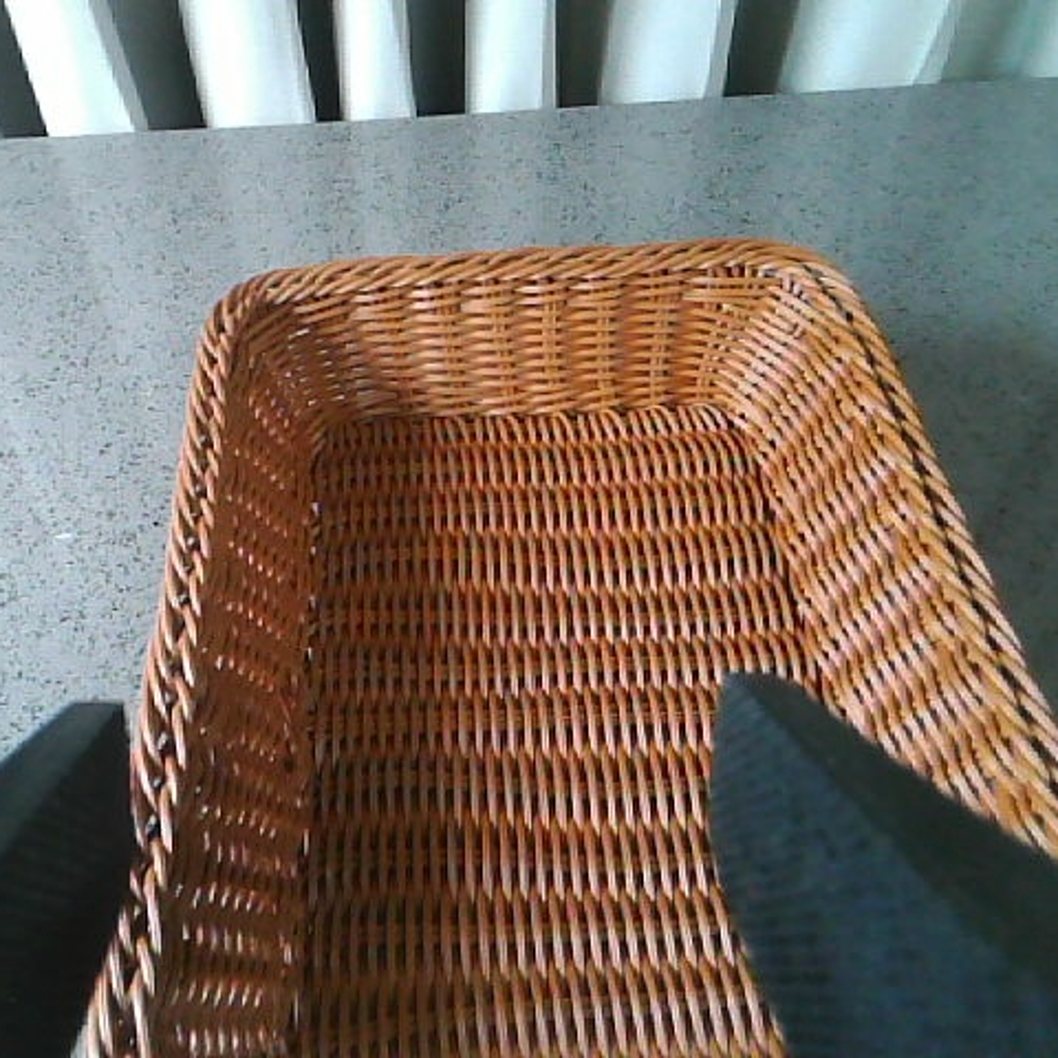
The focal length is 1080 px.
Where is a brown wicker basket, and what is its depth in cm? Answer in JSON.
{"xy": [503, 497], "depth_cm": 41.5}
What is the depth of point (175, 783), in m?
0.284
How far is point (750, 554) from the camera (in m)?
0.394
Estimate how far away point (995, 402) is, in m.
0.459
